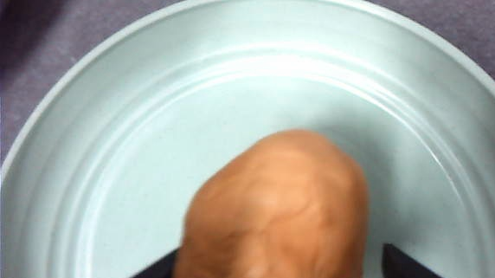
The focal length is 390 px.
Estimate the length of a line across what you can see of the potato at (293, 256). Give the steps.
Physical size ≈ 4.5 cm
Edges: (180, 247), (362, 262)
Size in pixels = √((362 − 180)² + (262 − 247)²) = 183 px
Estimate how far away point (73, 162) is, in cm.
15.6
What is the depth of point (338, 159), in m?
0.096
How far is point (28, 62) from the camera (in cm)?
18.3
